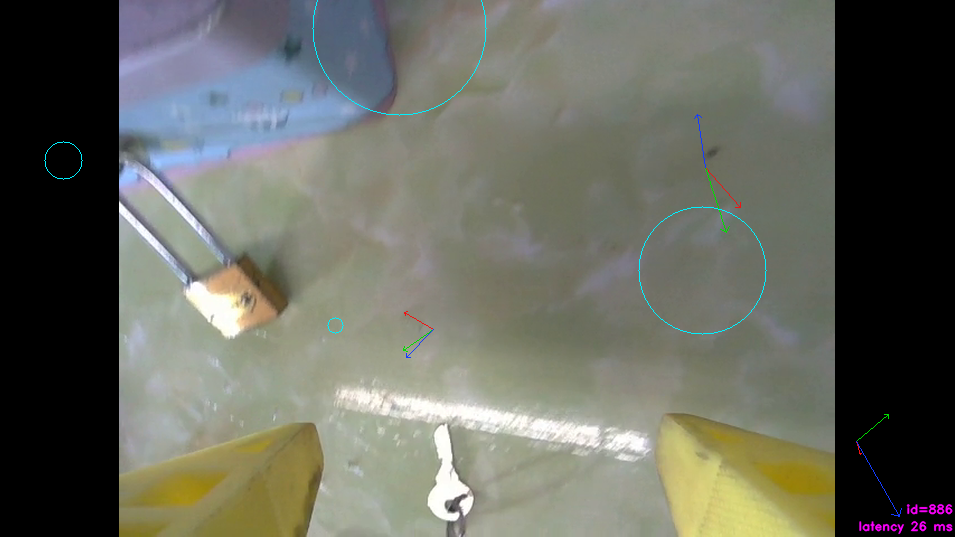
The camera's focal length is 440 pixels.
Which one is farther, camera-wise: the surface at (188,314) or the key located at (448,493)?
the surface at (188,314)
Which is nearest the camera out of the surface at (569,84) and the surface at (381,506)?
the surface at (569,84)
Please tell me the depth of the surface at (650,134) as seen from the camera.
13.3cm
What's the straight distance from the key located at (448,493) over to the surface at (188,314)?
13.4cm
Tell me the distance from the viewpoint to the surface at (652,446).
13.8cm
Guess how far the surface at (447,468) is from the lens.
15.8cm
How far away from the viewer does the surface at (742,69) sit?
12.6cm
